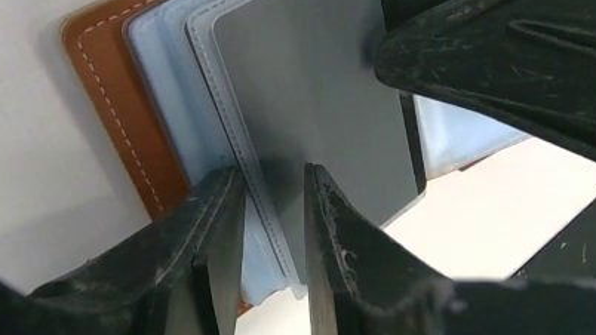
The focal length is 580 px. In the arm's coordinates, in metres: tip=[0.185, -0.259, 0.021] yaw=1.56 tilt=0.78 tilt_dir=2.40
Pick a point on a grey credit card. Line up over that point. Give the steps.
Grey credit card: pixel (307, 71)
Spot straight below the gripper: (266, 164)
Error right in the image ≈ 0.012 m
Error up in the image ≈ 0.023 m
Image right, in the arm's axes = (cos(yaw), sin(yaw)) = (cos(1.56), sin(1.56)) = (0.011, 1.000)
Image up, in the arm's axes = (-sin(yaw), cos(yaw)) = (-1.000, 0.011)
Move = error right × image right + error up × image up = 0.012 × (0.011, 1.000) + 0.023 × (-1.000, 0.011) = (-0.023, 0.012) m
Goal = tip + move = (0.185, -0.259) + (-0.023, 0.012) = (0.162, -0.247) m
Length of the move = √((-0.023)² + 0.012²) = 0.026 m
Lined up to begin with (within 0.02 m)? 0.026 ≥ 0.02, so no
